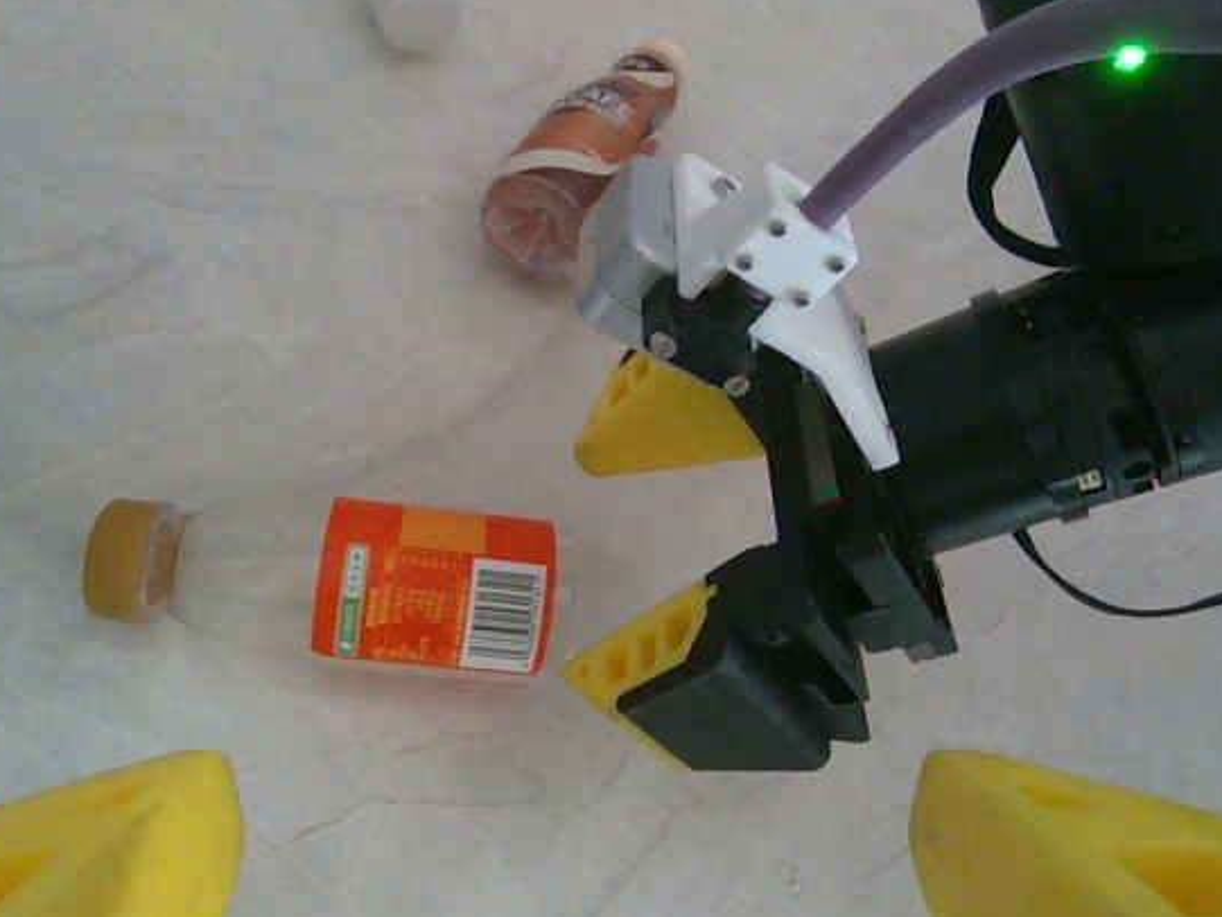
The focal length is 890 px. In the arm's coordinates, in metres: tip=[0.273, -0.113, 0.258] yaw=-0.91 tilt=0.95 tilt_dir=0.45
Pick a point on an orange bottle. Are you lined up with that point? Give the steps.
Orange bottle: pixel (554, 177)
Going straight down, the gripper lands at: (370, 876)
Error right in the picture ≈ 0.043 m
Error up in the picture ≈ 0.256 m
Picture right, in the arm's axes = (cos(yaw), sin(yaw)) = (cos(-0.91), sin(-0.91)) = (0.614, -0.790)
Picture up, in the arm's axes = (-sin(yaw), cos(yaw)) = (0.790, 0.614)
Move = error right × picture right + error up × picture up = 0.043 × (0.614, -0.790) + 0.256 × (0.790, 0.614) = (0.229, 0.123) m
Goal = tip + move = (0.273, -0.113) + (0.229, 0.123) = (0.502, 0.010) m
Distance to move = √(0.229² + 0.123²) = 0.260 m
Lined up (within 0.02 m)? 0.260 ≥ 0.02, so no
